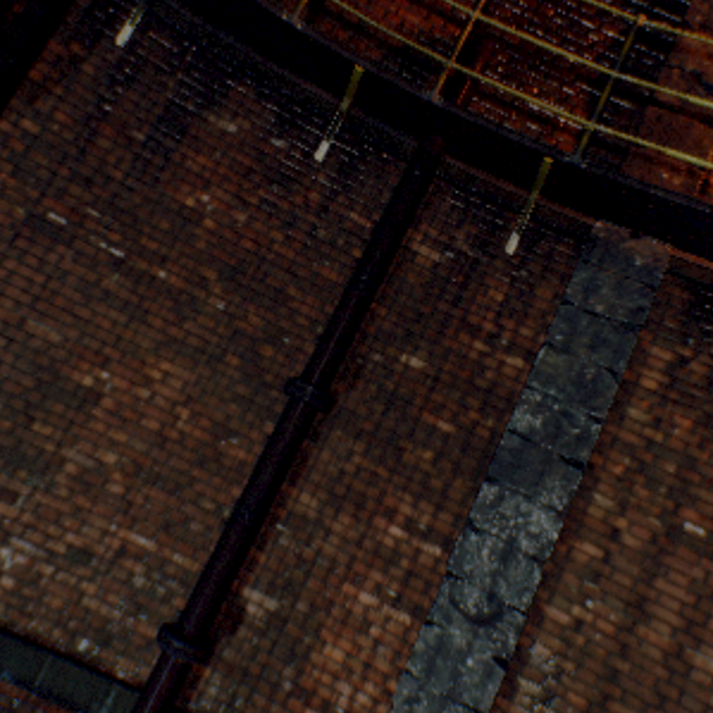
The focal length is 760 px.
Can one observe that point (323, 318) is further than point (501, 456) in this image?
Yes

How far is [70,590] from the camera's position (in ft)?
20.6

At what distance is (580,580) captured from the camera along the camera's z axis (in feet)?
19.7

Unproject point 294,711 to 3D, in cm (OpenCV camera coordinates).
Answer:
(-44, 265, 627)

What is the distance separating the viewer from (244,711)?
6.29m

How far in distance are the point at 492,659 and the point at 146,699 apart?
2.50m

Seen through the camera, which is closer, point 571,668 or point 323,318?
point 571,668

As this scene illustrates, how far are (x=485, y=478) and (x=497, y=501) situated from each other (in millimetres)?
202

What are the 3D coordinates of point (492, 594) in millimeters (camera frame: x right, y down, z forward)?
(1043, 1745, 5971)

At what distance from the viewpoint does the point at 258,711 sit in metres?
6.29

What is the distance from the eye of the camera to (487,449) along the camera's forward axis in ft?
20.8

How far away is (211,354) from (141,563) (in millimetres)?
1695

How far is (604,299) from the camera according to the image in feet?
20.2

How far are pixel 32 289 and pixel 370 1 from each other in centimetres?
380

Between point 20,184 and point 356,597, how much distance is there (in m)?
4.16

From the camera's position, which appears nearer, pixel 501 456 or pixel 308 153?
pixel 501 456

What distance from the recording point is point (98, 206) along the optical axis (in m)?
6.19

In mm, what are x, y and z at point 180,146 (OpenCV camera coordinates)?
(-1469, -1791, 6326)

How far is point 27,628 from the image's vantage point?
622 centimetres

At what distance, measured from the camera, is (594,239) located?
247 inches

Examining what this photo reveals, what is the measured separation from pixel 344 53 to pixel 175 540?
158 inches
